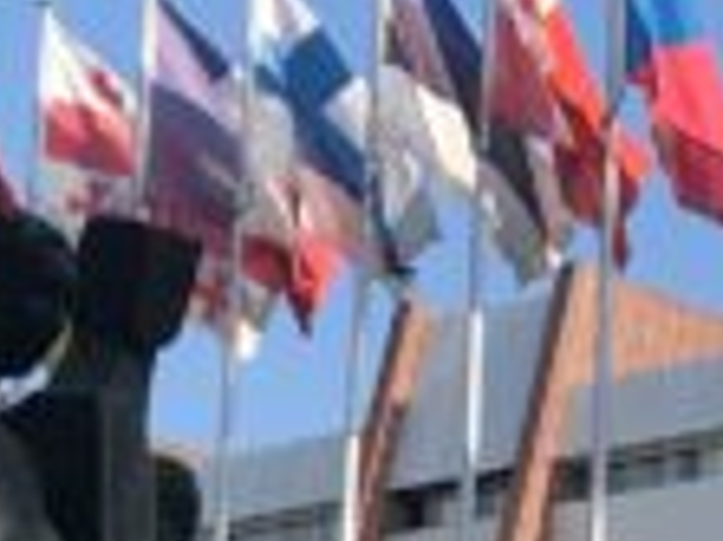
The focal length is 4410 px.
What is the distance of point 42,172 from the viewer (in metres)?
29.3

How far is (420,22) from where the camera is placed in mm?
28261

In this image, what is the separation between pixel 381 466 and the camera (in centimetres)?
6189

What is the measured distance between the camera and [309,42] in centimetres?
2907

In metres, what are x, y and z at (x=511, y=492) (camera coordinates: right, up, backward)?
(2.00, -2.96, -58.96)

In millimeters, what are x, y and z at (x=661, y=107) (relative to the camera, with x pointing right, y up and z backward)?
(1846, 1003, -27317)

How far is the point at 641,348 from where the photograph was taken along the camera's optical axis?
199 feet

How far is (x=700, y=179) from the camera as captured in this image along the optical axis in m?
27.2

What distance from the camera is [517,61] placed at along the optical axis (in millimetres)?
27425

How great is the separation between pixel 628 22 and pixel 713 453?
31.7 meters

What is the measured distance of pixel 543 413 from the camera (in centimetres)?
5898

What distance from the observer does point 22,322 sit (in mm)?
7943

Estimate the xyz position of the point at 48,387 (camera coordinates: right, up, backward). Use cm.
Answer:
(-61, -23, -854)
